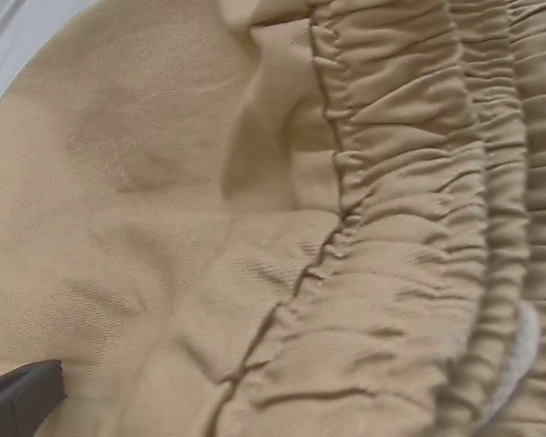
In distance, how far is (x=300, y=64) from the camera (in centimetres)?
7.4

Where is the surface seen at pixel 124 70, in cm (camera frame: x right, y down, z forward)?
(-5.8, -5.8, 12.8)

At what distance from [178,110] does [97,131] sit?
41 millimetres

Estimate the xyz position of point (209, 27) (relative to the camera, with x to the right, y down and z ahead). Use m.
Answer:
(-0.021, -0.065, 0.112)

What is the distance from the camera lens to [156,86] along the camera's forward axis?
12.0cm

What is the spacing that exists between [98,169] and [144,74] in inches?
1.57

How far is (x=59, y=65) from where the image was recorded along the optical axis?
14.9cm

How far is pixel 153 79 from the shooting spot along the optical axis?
0.396 ft

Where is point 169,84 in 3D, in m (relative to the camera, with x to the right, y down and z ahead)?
(-0.035, -0.046, 0.117)

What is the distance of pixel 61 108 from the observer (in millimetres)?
144

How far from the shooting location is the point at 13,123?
0.15m

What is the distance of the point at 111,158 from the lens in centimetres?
12.4

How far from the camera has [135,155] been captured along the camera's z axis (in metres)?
0.12

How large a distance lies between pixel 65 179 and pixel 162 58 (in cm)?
6.1

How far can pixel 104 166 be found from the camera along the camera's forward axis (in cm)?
12.5
